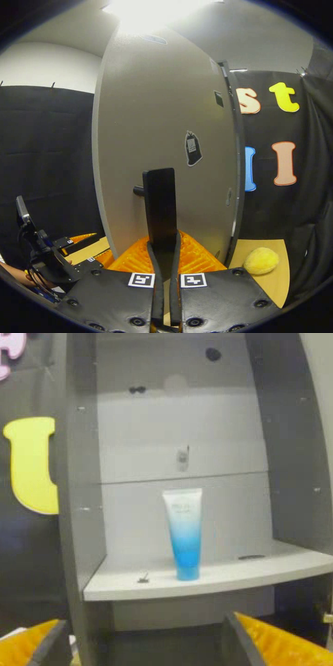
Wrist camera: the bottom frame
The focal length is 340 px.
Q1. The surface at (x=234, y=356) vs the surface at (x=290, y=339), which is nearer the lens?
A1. The surface at (x=290, y=339), it seems.

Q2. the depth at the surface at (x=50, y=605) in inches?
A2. Somewhere near 37.2 in.

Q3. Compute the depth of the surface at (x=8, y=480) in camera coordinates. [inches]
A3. The surface at (x=8, y=480) sits about 37.9 in away.

